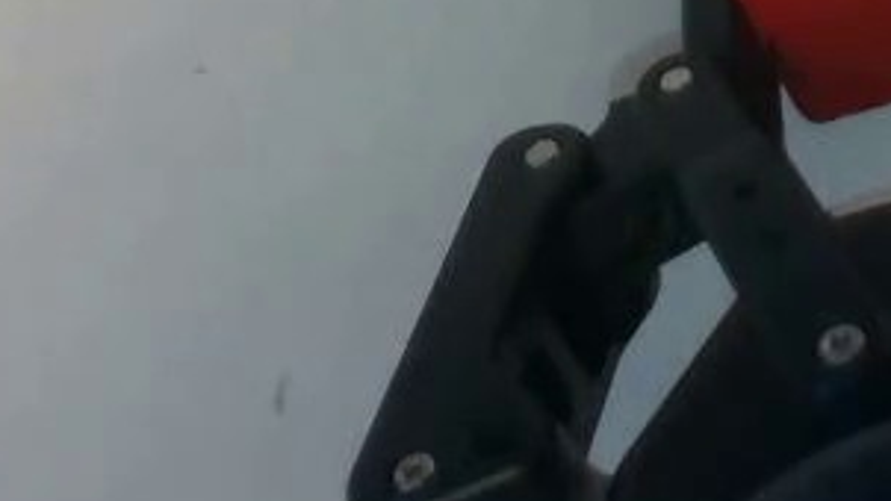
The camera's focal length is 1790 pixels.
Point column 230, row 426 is 0 mm above the table.
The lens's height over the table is 298 mm.
